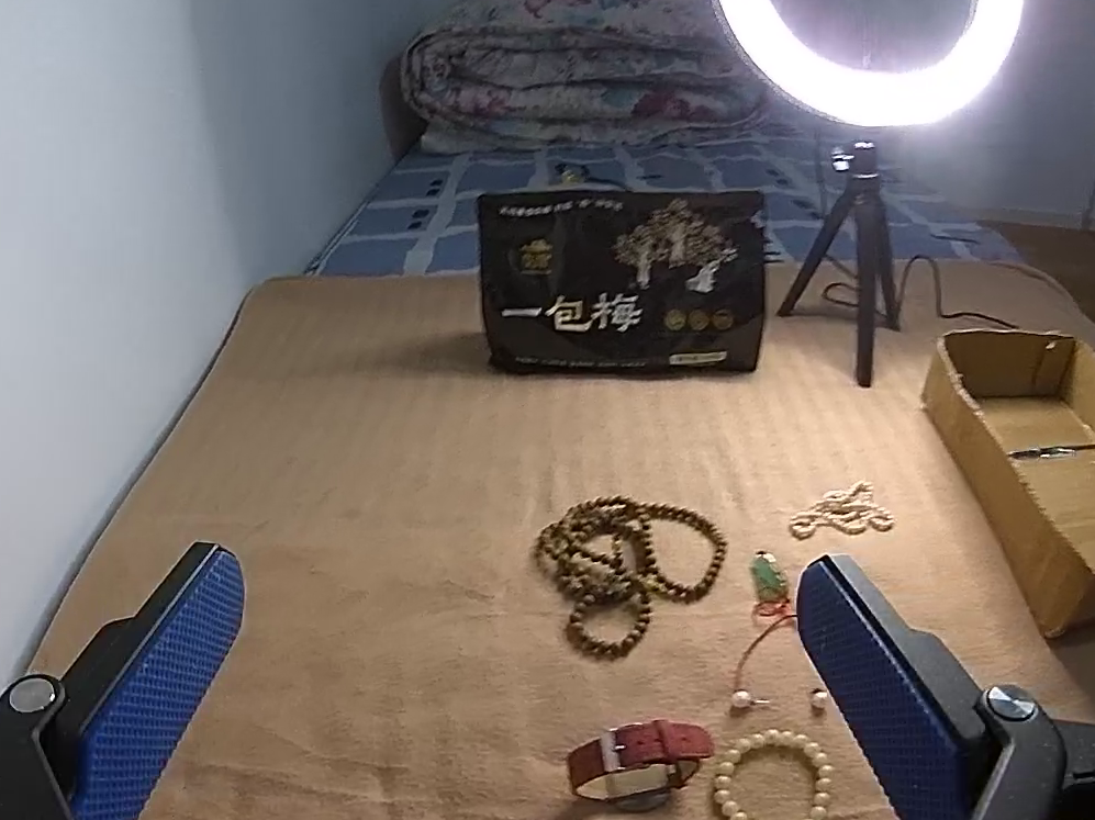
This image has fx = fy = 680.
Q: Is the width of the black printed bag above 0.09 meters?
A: Yes.
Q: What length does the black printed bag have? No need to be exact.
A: 0.23 meters.
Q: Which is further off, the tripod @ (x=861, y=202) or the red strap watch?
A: The tripod.
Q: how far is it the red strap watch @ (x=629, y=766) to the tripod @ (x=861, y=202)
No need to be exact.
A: 0.48 meters.
